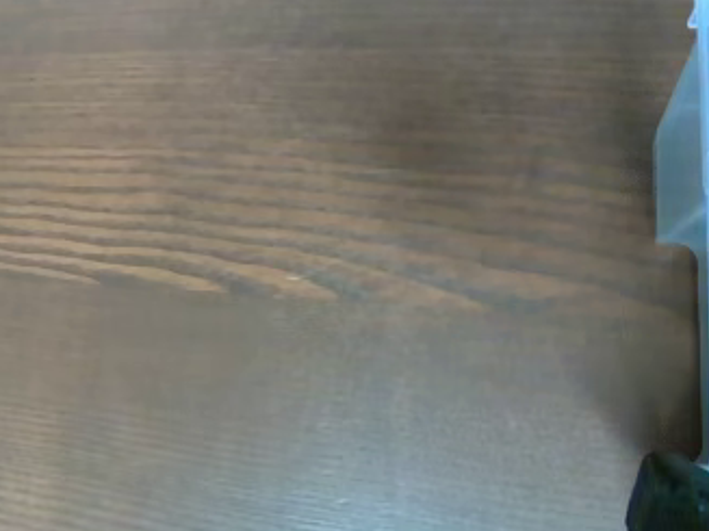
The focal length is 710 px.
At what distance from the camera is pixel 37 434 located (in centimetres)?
38.0

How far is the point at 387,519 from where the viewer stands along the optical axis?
347 mm

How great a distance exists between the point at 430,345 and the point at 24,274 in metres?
0.238

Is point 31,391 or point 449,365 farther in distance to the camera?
point 31,391

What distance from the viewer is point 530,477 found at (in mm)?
342

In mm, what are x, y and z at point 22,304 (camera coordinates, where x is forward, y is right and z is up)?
(396, -195, -23)

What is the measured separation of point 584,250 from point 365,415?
13.5cm

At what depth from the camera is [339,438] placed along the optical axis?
35.7cm

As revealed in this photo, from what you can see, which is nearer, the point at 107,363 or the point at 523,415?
the point at 523,415

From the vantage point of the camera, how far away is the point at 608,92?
1.217ft

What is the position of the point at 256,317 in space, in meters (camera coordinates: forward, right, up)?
(0.375, -0.053, -0.028)

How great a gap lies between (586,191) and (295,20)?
0.615ft

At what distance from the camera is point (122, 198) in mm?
399

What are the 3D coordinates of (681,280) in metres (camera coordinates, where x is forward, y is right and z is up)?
(0.349, 0.153, -0.007)

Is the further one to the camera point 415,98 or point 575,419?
point 415,98

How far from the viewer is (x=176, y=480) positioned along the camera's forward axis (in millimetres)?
364

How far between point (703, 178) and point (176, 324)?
26.2 centimetres

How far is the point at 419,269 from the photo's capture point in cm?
36.7

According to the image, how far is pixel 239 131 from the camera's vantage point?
1.301ft

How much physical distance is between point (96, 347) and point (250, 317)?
0.299ft

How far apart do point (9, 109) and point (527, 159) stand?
12.35 inches
